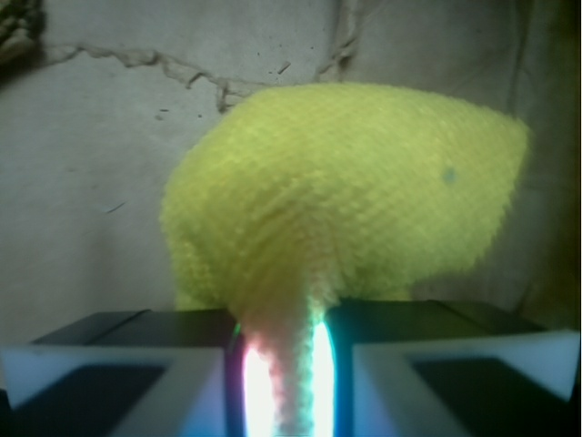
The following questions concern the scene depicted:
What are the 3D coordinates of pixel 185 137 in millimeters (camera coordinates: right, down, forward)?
(-22, -20, 71)

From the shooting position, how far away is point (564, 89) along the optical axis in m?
0.069

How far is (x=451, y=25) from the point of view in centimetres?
6.9

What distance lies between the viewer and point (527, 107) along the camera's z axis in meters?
0.072

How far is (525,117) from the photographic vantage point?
0.073 meters

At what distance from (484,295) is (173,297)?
0.270ft

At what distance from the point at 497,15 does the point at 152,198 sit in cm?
10.0

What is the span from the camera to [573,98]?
0.068m

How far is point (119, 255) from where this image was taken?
7.2 cm

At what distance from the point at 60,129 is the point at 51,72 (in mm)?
14

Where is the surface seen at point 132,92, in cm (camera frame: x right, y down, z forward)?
(-3.4, -3.1, 6.8)

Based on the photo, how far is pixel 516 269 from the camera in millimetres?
76

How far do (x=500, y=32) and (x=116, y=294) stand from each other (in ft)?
0.388

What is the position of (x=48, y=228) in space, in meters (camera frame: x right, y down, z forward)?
(-0.055, 0.001, 0.069)

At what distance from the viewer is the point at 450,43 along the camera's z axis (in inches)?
2.76

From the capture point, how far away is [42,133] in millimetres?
66

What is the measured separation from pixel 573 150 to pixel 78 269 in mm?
130
